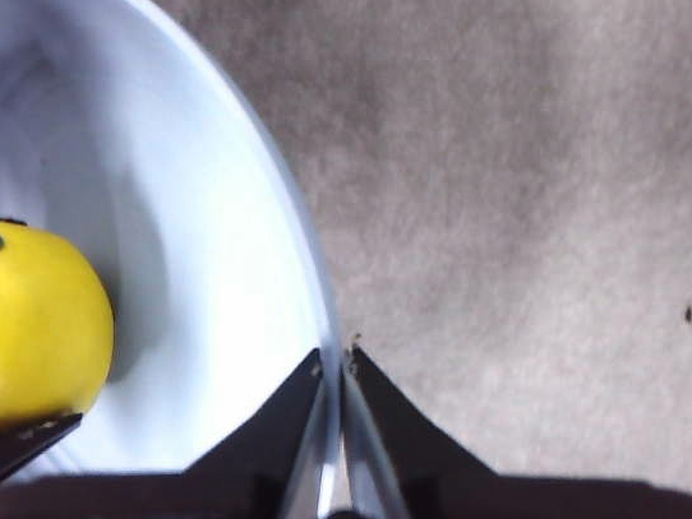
Is the spot at pixel [218, 114] in excess of 10 in from the lens? Return a boolean. false
distance from camera to the spot at pixel [226, 158]? 6.0 in
Say whether the spot at pixel [659, 205] sits closer to the lens than the spot at pixel [247, 54] does. Return a boolean. true
What is the depth value of the spot at pixel [387, 316]? 9.0 in
Looking at this photo, what's the depth of the spot at pixel [567, 422]? 8.0 in
Tell me how far into the scene the spot at pixel [420, 342] sits, measured from the camera. 8.8 in
How far is it from the spot at pixel [218, 114] over to the spot at pixel [247, 54]? 4.0 in
Roughly how far is the spot at pixel [659, 205] from the spot at pixel [420, 342] in the actual scene? 3.7 in
